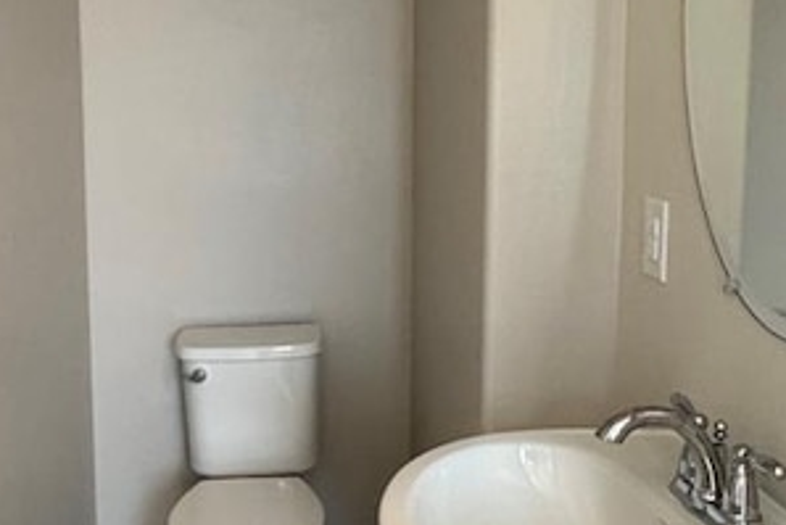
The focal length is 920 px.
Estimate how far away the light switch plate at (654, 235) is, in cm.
140.1
